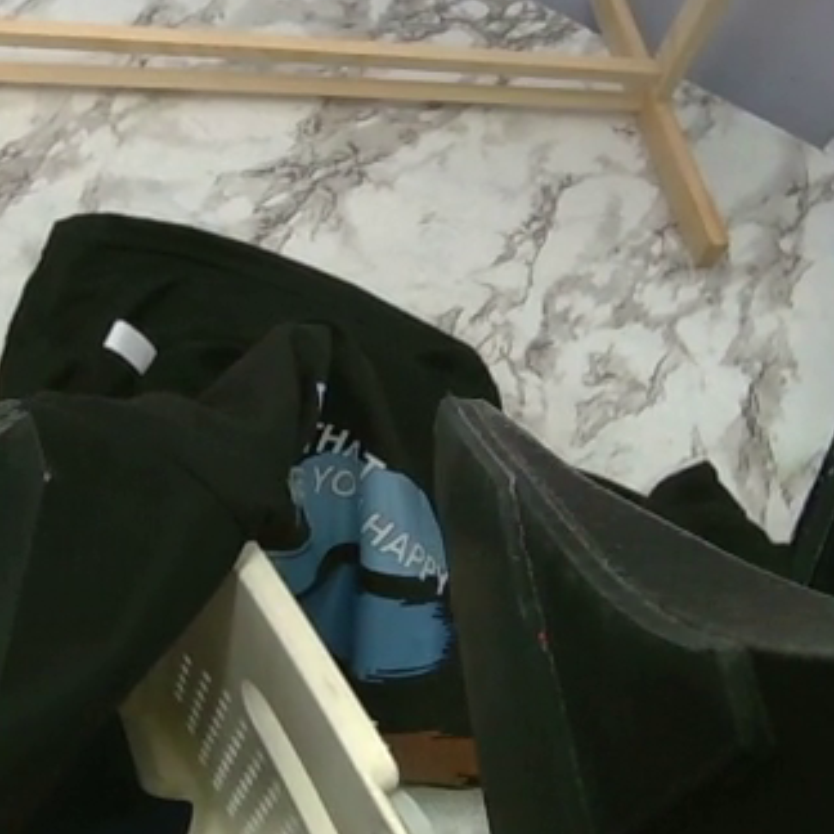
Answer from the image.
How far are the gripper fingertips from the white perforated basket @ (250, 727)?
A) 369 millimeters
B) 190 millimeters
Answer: B
